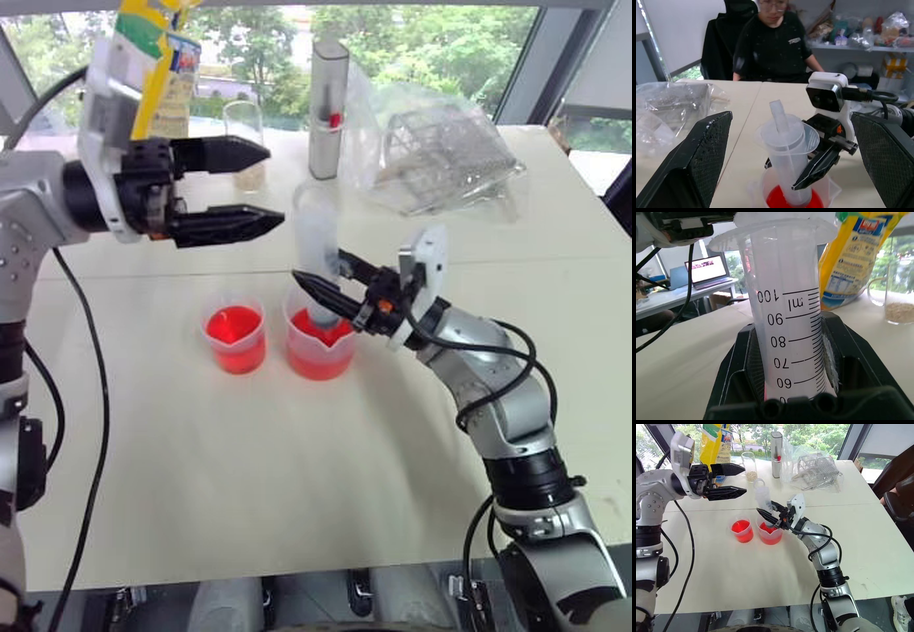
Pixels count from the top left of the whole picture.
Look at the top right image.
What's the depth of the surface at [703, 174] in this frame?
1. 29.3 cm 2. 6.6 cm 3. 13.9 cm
2. 6.6 cm
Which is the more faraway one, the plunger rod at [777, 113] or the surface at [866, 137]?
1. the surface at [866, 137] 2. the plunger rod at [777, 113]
2. the plunger rod at [777, 113]
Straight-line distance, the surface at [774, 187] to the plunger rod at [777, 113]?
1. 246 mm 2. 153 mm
2. 153 mm
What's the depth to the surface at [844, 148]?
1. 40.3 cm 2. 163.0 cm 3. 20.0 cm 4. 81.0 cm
3. 20.0 cm
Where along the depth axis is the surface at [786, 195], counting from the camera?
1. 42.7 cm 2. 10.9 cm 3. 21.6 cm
3. 21.6 cm
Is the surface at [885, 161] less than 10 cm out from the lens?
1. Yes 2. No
1. Yes
